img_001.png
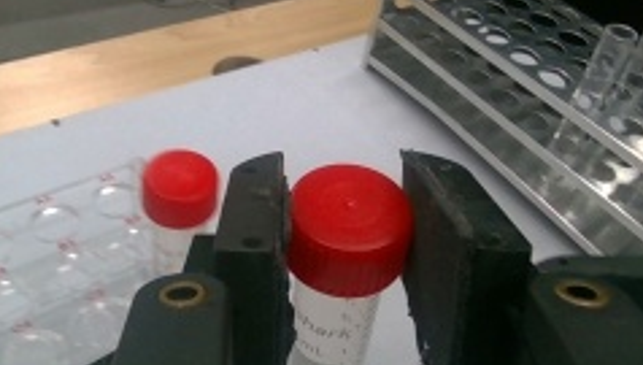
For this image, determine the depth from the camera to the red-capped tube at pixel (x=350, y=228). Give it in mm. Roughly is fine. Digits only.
98
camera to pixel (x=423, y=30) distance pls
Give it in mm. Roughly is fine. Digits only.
411
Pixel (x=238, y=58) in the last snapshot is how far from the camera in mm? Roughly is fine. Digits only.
465
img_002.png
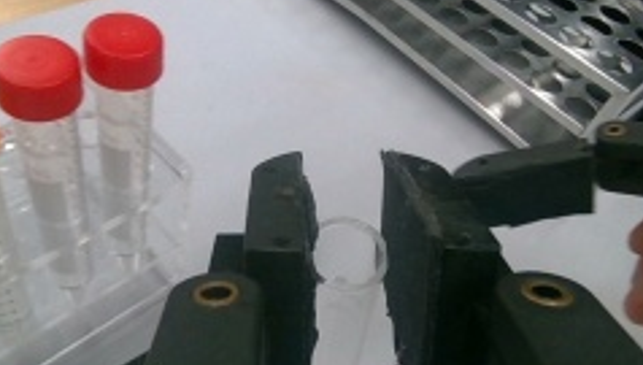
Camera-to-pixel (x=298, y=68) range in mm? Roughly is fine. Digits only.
371
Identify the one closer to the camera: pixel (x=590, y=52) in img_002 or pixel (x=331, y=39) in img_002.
pixel (x=590, y=52) in img_002
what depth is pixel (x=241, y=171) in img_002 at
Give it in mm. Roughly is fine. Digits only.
303
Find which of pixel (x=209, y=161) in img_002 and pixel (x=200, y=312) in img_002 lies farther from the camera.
pixel (x=209, y=161) in img_002
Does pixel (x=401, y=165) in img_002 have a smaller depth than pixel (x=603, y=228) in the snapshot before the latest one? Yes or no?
yes
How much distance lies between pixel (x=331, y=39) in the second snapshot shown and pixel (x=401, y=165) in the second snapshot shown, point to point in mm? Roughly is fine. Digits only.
309
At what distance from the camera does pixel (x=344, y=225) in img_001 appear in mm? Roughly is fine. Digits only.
99
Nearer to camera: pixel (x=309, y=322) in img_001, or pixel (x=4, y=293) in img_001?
pixel (x=309, y=322) in img_001
